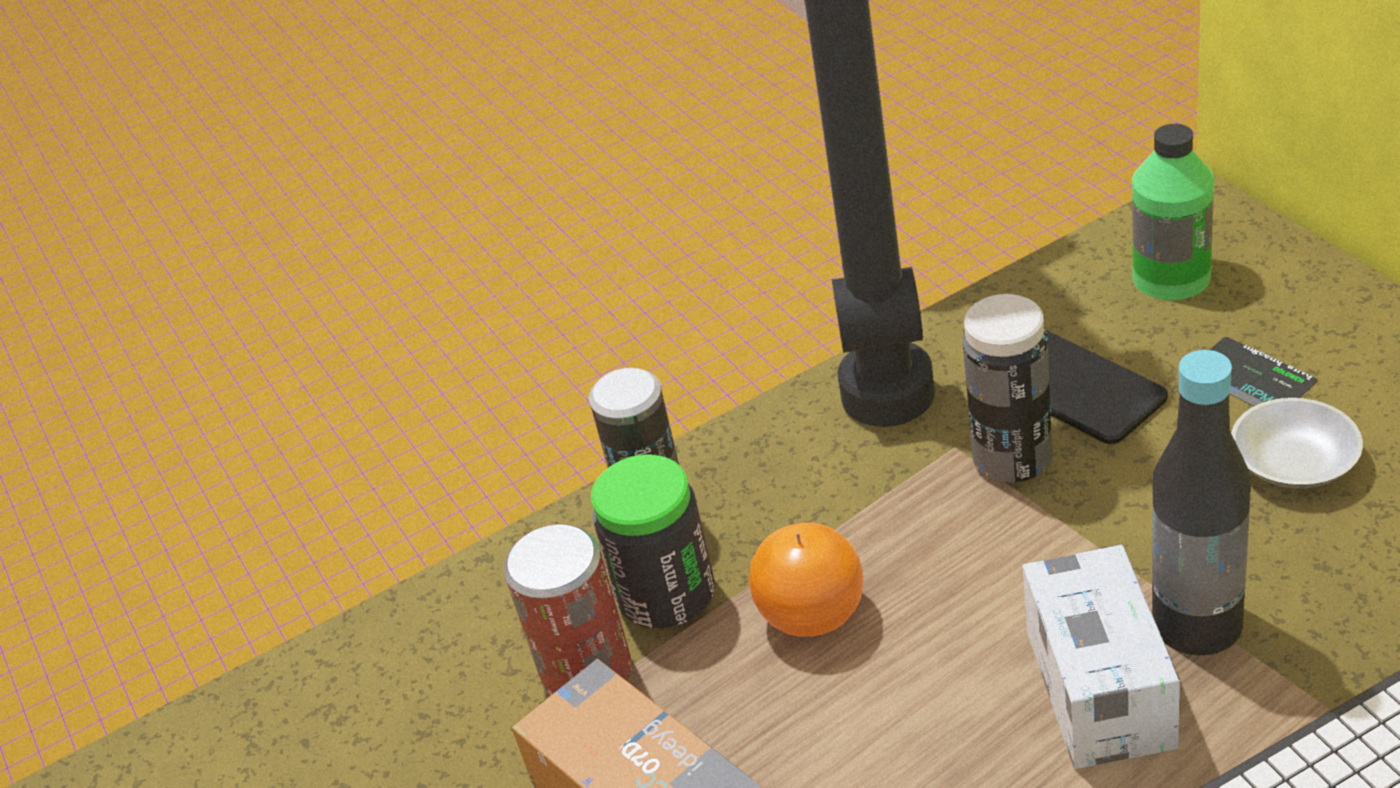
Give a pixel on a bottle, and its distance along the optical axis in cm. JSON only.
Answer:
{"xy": [1201, 516], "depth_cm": 109.9}

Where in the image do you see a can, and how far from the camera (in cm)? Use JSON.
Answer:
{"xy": [565, 604], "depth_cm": 116.6}

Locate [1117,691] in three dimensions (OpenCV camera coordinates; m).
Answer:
(0.257, 0.183, 1.089)

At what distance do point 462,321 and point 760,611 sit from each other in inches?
77.22

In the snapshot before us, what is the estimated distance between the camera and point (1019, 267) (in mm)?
1527

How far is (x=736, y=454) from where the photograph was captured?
55.48 inches

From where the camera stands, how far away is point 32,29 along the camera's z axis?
14.037ft

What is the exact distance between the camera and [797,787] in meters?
1.159

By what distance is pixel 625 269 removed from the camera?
124.28 inches

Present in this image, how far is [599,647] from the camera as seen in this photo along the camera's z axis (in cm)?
120.4

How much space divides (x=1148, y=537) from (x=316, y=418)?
1.967 m

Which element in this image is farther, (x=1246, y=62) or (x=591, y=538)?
(x=1246, y=62)

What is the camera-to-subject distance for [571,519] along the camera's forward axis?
1.384 meters

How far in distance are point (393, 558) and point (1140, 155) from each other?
149.7 cm

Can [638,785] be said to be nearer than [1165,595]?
Yes

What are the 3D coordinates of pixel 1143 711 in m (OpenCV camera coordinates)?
(0.276, 0.198, 1.103)

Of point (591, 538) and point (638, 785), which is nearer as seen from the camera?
point (638, 785)

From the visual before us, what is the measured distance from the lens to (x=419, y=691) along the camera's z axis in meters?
1.277

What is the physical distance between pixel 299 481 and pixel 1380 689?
2.053 m
